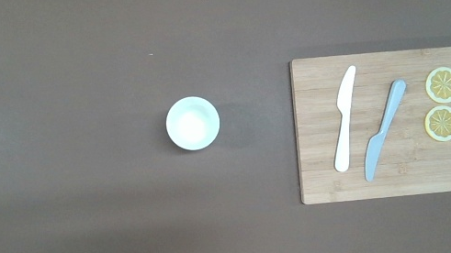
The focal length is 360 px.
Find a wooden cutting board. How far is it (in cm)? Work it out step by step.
Pixel: (416, 163)
Opposite edges: (389, 52), (401, 195)
Span in pixels = sqrt((401 - 389)^2 + (195 - 52)^2) = 144 px
True span: about 23.5 cm
Distance from the camera = focal length * true span / span in pixels = 360 * 23.5 / 144 = 58.8 cm
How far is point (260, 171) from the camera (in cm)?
59.0
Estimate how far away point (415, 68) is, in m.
0.577
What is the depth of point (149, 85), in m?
0.589
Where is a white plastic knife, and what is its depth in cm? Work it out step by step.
Pixel: (345, 92)
Opposite edges: (340, 171), (347, 70)
Span in pixels = sqrt((347 - 340)^2 + (171 - 70)^2) = 101 px
True span: about 16.5 cm
Distance from the camera = focal length * true span / span in pixels = 360 * 16.5 / 101 = 58.8 cm
